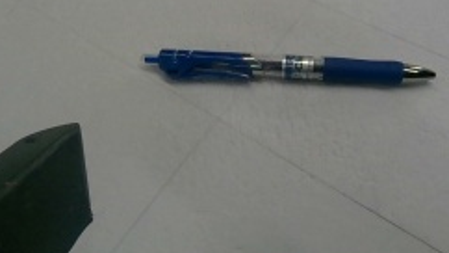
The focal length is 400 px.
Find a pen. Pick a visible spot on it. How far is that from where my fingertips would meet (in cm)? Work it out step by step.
Where the fingertips would meet: at (279, 136), depth ≈ 11.2 cm
Pen: at (186, 64), depth ≈ 21.2 cm
Forward = object depth - fingertip depth = 21.2 - 11.2 = 10.0 cm
Right of the fingertips ≈ -4.1 cm
Down from the fingertips ≈ -3.2 cm
Total distance = √(forward² + right² + down²) = √(10.0² + (-4.1)² + (-3.2)²) = 11.3 cm
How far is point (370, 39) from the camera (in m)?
0.220
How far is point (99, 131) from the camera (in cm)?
20.7
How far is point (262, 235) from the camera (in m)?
0.175
